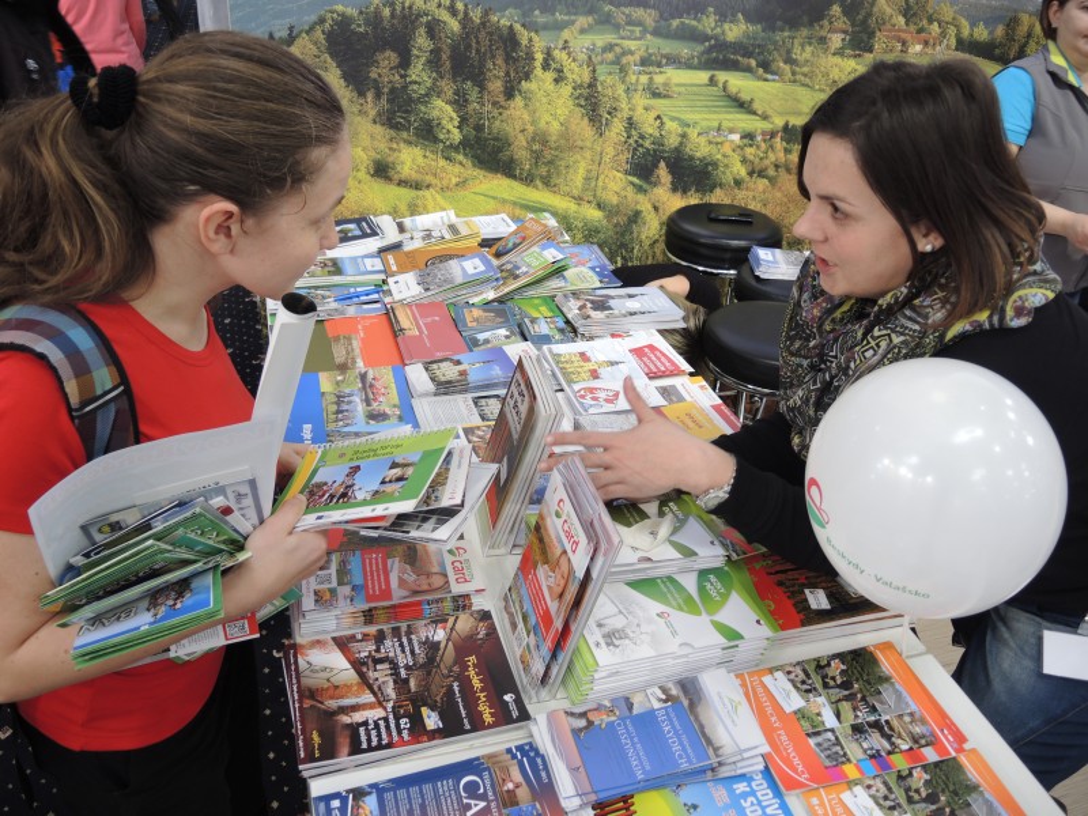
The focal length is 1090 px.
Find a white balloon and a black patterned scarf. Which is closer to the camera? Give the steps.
White balloon: at (936, 488), depth ≈ 103.1 cm
Black patterned scarf: at (880, 333), depth ≈ 131.7 cm
Compare the depths: 103.1 < 131.7
Answer: white balloon
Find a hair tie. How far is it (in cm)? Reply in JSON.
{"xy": [106, 97], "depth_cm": 106.1}
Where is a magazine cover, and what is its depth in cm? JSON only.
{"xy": [399, 688], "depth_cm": 120.5}
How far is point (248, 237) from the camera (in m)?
1.136
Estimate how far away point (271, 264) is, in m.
1.164
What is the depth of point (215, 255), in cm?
113.6
